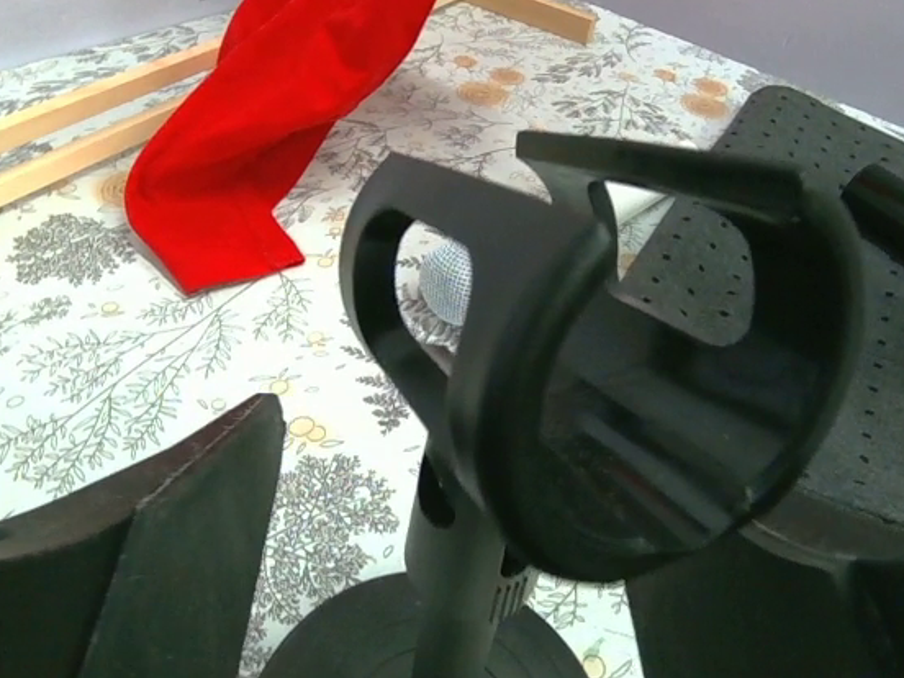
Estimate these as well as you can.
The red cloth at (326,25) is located 29.3 centimeters from the end effector's fingertips.
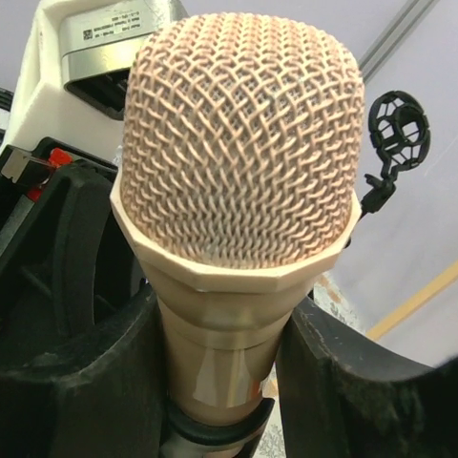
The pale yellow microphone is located 8.5 centimeters from the end effector's fingertips.
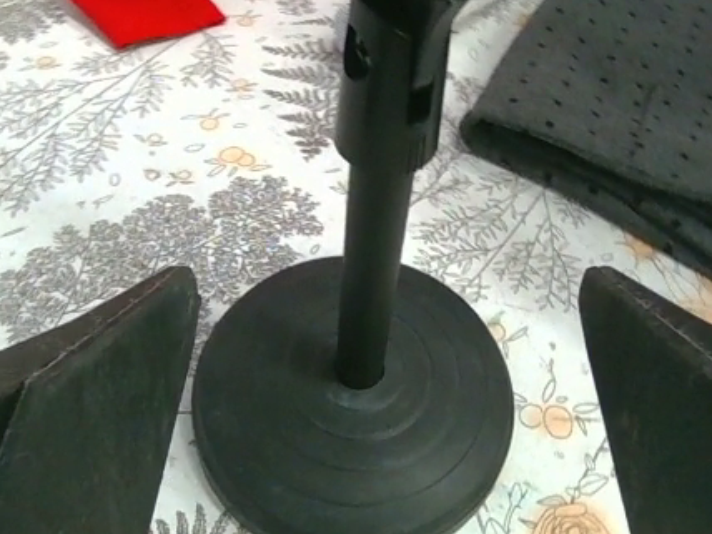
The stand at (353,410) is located 10.1 centimeters from the end effector's fingertips.
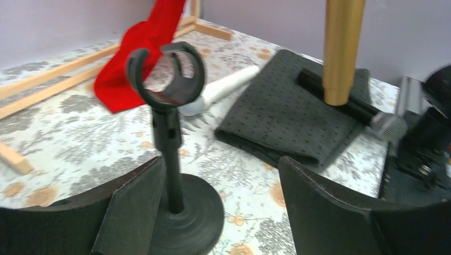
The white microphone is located 30.1 centimeters from the end effector's fingertips.
